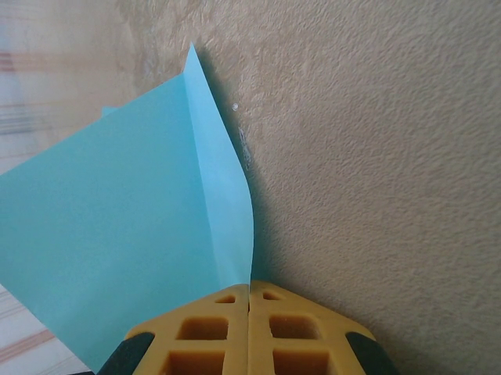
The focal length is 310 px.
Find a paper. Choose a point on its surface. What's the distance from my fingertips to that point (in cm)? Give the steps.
Where the fingertips would meet: pixel (250, 296), depth ≈ 9.4 cm
Paper: pixel (126, 222), depth ≈ 10.1 cm
Ahead = object depth − fingertip depth = 10.1 − 9.4 = 0.7 cm
Right of the fingertips ≈ -4.1 cm
Down from the fingertips ≈ -2.2 cm
Total distance = √(ahead² + right² + down²) = √(0.7² + (-4.1)² + (-2.2)²) = 4.7 cm
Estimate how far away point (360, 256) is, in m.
0.068
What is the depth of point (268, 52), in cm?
7.4
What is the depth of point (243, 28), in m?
0.078
